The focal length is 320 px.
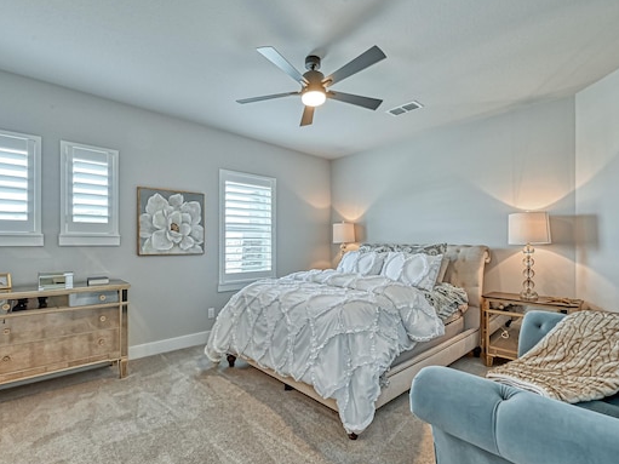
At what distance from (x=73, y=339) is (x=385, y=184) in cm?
418

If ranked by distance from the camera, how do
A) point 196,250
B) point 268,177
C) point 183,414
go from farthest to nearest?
1. point 268,177
2. point 196,250
3. point 183,414

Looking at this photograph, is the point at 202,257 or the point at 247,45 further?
the point at 202,257

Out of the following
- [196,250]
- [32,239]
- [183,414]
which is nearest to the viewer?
[183,414]

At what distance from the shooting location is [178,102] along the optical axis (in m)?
3.42

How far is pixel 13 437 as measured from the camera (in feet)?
6.82

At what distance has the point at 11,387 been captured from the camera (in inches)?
109

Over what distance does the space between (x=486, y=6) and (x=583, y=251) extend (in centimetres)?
244

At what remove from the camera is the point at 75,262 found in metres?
3.14

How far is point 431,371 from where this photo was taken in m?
1.18

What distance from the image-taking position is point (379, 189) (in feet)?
16.3

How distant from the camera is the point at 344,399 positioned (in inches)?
82.1

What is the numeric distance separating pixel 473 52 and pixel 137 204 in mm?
3482

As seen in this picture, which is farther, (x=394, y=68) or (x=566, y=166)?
(x=566, y=166)

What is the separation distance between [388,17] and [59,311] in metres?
3.38

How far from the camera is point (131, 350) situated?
11.3ft

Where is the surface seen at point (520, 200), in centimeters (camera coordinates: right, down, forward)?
(233, -35, 363)

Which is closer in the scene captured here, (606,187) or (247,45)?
(247,45)

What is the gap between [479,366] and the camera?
3.25 m

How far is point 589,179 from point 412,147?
2035 mm

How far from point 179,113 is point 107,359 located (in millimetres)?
2663

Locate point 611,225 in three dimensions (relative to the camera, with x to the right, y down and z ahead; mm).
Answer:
(2620, -53, 2856)

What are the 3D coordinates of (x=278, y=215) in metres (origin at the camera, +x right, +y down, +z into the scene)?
(-0.48, -0.26, 4.88)
